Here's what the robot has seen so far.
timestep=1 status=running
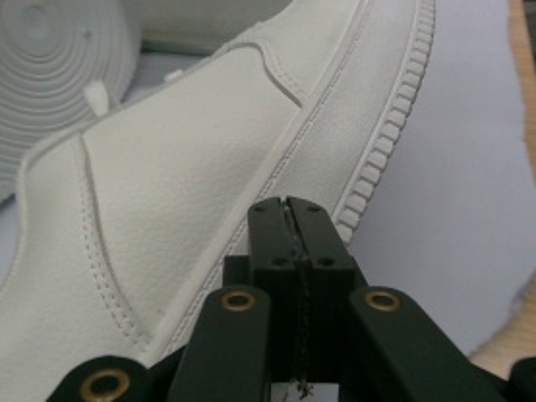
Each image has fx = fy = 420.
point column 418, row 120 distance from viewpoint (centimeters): 26.6
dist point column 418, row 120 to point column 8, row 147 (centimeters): 24.4
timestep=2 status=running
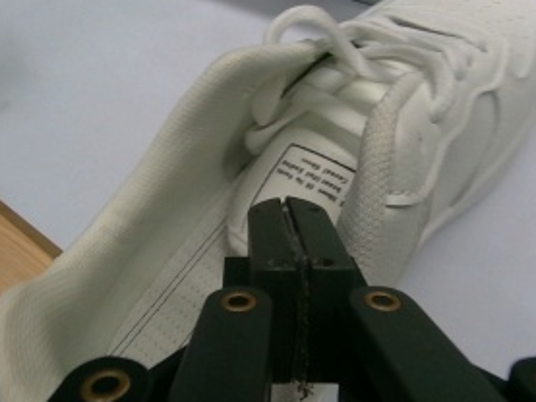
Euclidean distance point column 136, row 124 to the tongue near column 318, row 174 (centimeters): 14.6
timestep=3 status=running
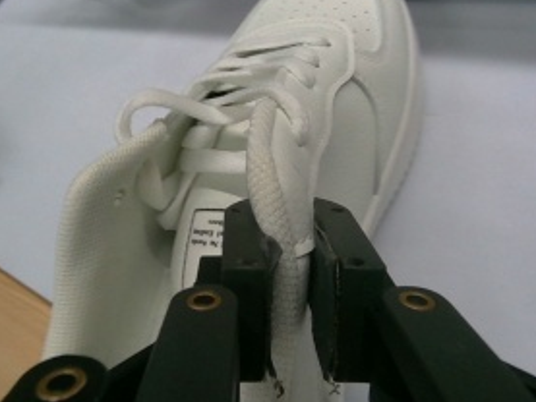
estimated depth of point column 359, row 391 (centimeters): 16.1
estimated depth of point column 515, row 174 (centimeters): 18.0
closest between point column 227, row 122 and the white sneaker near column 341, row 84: point column 227, row 122
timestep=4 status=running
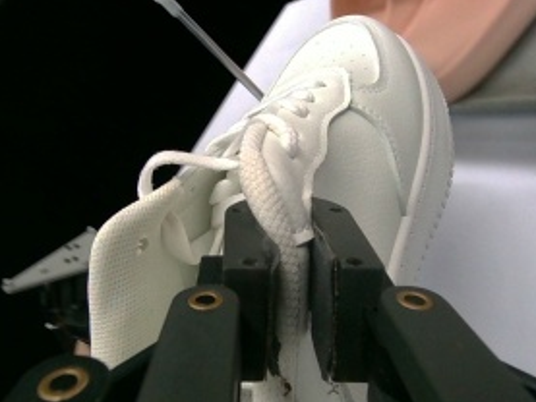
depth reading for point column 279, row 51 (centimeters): 60.2
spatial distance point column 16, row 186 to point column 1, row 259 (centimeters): 19.4
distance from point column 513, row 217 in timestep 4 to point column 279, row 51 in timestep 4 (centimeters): 43.5
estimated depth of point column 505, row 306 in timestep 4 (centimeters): 22.5
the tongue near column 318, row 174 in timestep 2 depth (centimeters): 15.5
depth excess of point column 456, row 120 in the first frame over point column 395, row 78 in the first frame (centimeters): 11.5
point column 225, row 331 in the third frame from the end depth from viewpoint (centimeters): 6.4
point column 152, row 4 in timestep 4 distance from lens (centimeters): 115.3
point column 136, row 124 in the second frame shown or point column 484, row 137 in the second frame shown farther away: point column 136, row 124 in the second frame shown
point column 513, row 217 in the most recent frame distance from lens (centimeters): 24.9
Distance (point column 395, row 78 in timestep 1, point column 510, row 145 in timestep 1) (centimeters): 13.7
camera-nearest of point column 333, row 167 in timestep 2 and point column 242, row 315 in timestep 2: point column 242, row 315 in timestep 2
